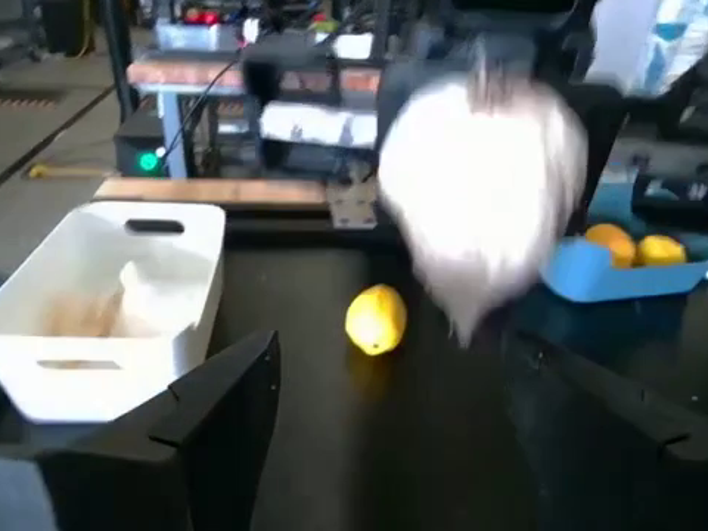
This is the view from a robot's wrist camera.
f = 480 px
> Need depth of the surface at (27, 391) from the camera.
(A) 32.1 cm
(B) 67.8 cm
A
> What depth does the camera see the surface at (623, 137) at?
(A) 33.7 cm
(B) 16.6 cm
B
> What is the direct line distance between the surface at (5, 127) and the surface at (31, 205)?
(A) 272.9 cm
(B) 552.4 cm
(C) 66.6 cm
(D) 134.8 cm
D
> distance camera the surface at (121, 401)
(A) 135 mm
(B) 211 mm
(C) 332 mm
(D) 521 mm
C
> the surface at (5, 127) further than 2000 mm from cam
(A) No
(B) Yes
B
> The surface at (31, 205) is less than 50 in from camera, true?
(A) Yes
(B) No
B
